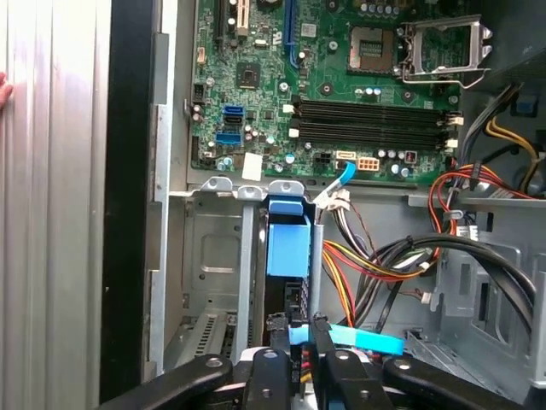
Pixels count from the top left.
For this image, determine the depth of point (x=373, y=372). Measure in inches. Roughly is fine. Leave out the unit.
4
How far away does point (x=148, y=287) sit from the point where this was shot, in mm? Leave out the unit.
155
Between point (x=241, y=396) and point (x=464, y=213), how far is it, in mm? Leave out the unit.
262
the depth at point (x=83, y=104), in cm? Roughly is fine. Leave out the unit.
31
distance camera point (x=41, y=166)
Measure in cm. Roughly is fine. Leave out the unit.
32
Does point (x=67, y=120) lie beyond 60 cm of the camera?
No.
